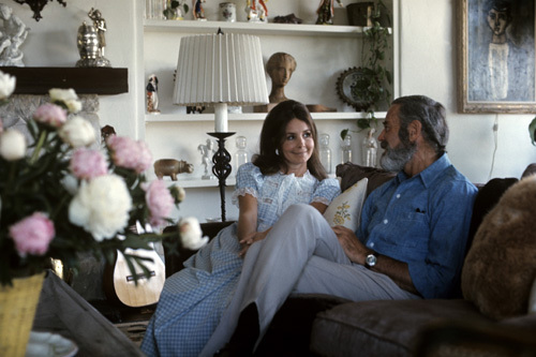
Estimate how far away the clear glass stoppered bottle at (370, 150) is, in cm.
451.6
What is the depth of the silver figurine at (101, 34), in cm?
395.9
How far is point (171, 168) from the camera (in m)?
4.098
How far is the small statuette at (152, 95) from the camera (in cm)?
417.2
